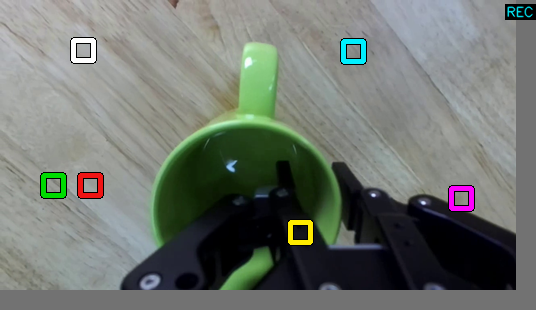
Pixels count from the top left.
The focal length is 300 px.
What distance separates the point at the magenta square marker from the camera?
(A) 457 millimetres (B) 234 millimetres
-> B
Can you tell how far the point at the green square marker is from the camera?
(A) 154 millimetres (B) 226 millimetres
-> B
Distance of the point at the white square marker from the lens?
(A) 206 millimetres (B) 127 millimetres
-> A
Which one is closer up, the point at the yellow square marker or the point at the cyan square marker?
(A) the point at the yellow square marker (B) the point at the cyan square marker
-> A
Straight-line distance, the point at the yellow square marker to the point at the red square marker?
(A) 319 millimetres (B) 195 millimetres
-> B
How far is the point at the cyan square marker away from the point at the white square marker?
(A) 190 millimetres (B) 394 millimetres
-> A
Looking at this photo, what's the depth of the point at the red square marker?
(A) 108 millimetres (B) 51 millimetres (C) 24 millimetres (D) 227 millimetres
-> D
